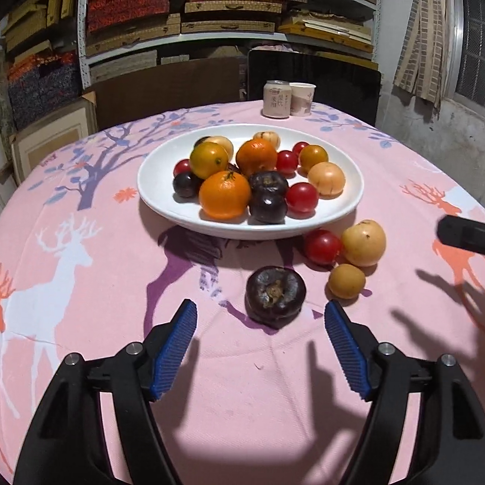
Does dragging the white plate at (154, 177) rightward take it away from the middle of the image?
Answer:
no
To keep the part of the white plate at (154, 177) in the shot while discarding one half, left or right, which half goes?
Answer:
right
